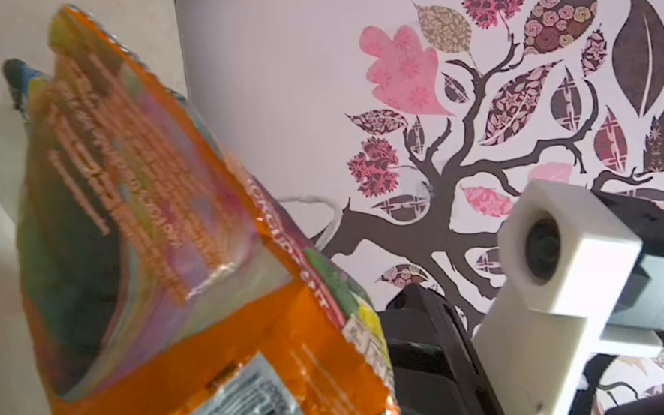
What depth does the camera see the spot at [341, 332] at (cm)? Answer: ~10.9 cm
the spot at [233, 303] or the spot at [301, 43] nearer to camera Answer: the spot at [233, 303]
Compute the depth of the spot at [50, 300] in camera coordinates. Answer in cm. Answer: ~9.9 cm
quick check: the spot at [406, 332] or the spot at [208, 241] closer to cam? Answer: the spot at [208, 241]
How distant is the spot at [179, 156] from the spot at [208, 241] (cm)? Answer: ~1.8 cm
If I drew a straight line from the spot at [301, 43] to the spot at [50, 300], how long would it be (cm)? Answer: ~77.1 cm
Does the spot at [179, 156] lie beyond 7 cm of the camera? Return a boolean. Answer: true
